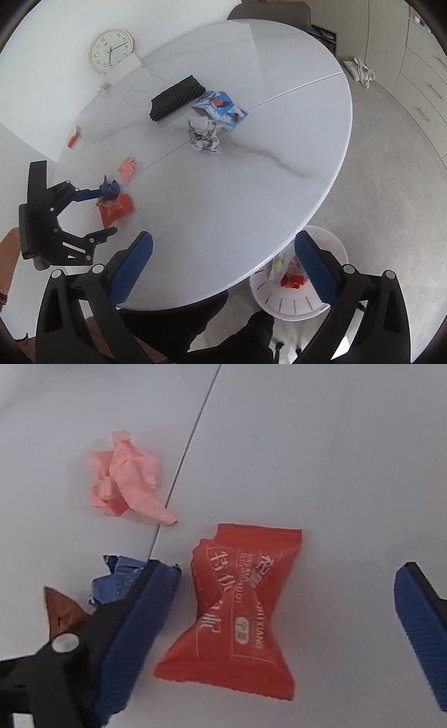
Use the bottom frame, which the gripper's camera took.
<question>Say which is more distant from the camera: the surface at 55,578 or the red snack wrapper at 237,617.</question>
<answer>surface at 55,578</answer>
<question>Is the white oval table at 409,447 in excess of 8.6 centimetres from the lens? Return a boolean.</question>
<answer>True</answer>
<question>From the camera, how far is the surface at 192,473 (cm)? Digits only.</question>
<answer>18.3</answer>
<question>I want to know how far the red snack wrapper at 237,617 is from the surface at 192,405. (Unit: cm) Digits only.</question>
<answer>11.6</answer>
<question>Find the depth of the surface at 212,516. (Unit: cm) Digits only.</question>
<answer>17.7</answer>
